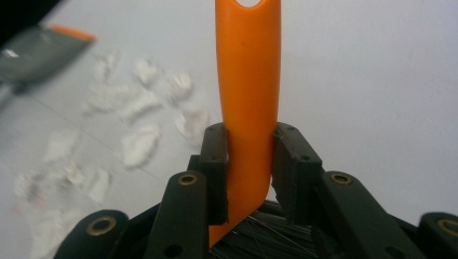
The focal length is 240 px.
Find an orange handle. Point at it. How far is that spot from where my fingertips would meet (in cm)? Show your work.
Where the fingertips would meet: pixel (247, 142), depth ~ 11.2 cm
Orange handle: pixel (248, 30), depth ~ 8.0 cm
Ahead = object depth - fingertip depth = 8.0 - 11.2 = -3.2 cm
Right of the fingertips ~ -0.2 cm
Down from the fingertips ~ -4.0 cm
Straight-line distance = sqrt(ahead**2 + right**2 + down**2) = sqrt((-3.2)**2 + (-0.2)**2 + (-4.0)**2) = 5.1 cm
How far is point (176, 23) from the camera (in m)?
0.339
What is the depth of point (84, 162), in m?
0.268
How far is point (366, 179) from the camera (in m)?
0.165
